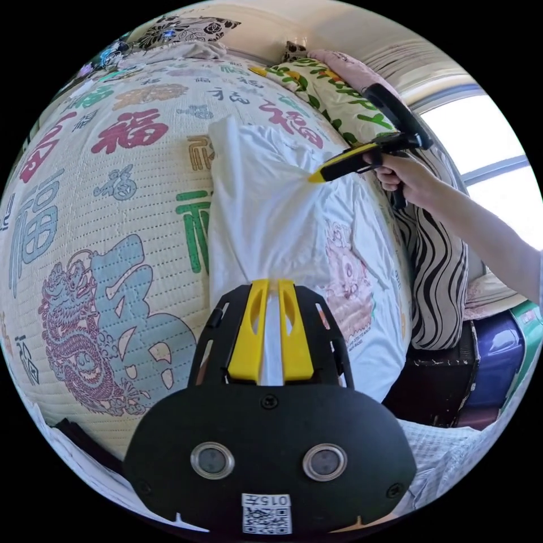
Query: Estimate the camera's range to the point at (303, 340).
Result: I'd estimate 7.5 cm.
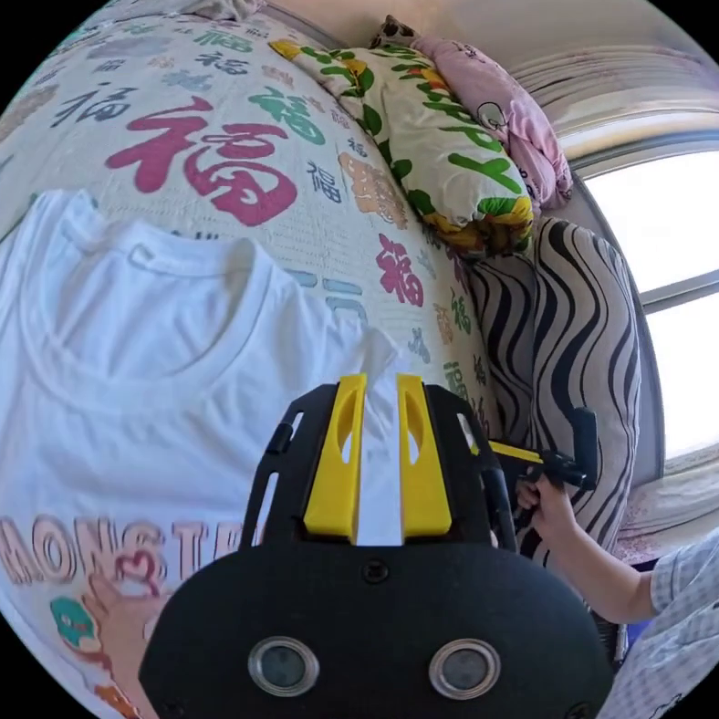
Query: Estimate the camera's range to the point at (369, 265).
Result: I'd estimate 33.9 cm.
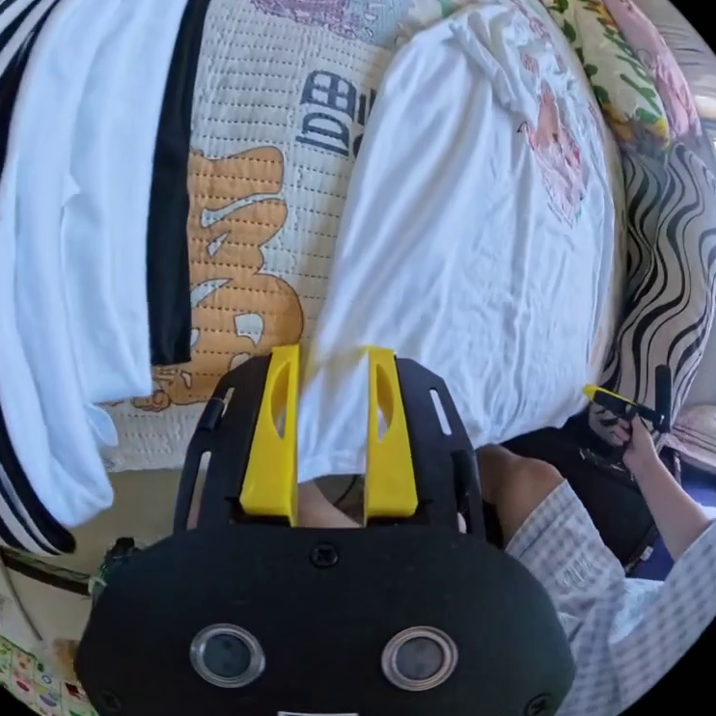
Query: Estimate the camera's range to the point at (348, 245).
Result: I'd estimate 15.8 cm.
